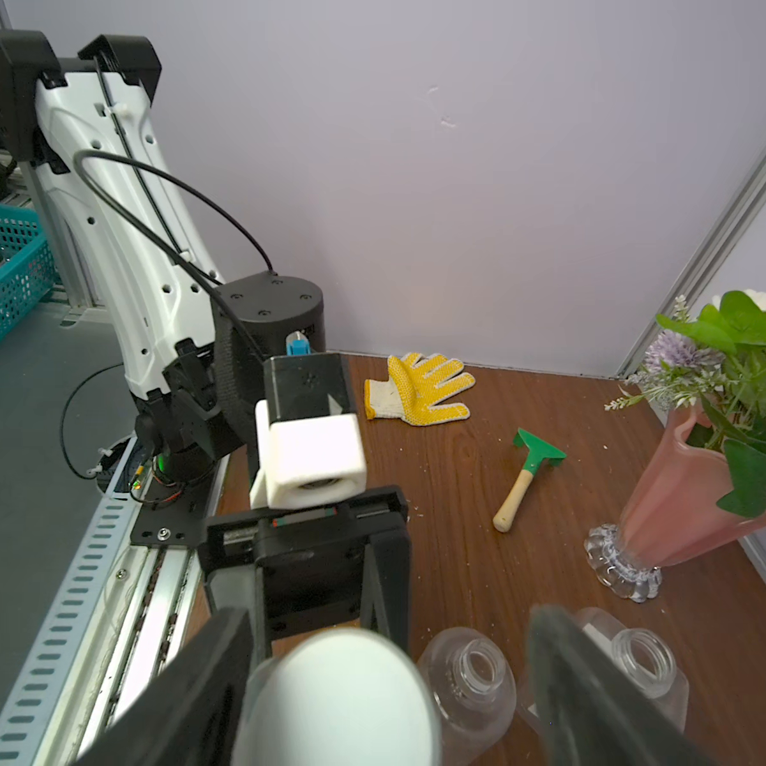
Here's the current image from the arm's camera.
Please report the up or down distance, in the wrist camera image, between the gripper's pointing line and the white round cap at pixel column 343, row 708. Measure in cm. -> The up/down move of the end effector in its own frame that lines it up with the white round cap at pixel column 343, row 708 is 0.2 centimetres down.
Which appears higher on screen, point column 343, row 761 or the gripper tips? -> In the photo, the gripper tips appear higher than point column 343, row 761.
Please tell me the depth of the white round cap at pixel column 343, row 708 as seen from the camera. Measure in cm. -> The white round cap at pixel column 343, row 708 sits 8.4 centimetres from the camera.
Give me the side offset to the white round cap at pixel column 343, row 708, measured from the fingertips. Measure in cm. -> Compared with the fingertips, the white round cap at pixel column 343, row 708 sits off to the side by 0.6 centimetres left.
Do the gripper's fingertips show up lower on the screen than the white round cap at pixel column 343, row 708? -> No.
